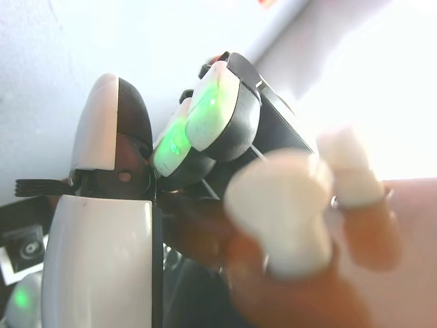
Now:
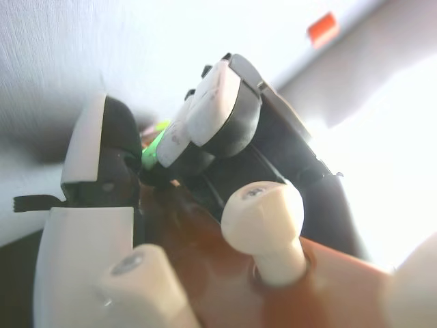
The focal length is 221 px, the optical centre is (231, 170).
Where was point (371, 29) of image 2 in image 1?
out of view
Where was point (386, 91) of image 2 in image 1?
[342, 57]
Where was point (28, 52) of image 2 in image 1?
out of view
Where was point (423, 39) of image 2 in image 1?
[367, 0]
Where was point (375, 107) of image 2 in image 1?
[334, 74]
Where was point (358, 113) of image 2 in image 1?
[320, 82]
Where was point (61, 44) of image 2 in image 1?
out of view
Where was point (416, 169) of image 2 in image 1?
[378, 134]
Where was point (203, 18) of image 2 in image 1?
out of view
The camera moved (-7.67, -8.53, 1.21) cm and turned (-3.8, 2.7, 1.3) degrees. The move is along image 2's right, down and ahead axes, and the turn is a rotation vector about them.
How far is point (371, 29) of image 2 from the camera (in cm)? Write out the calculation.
Match in image 1: out of view, so can't triangulate
Depth by eye: about 29.5 cm
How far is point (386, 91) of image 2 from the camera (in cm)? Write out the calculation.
Match in image 1: (342, 57)
Lens distortion: small
Without the rotation = (342, 57) rotated by (3.8, -2.7, -1.3) degrees = (330, 38)
Parallax in x = 330 - 386 = -56 px
Pixels from centre = 330 - 231 = 99 px
Depth = (focal length * move right - pixels from centre * move ahead) / parallax = (221 * (-7.67) - 99 * 1.21) / (-56) = (-1695.07 - 119.79) / (-56) = -1814.86 / (-56) = 32.4 cm
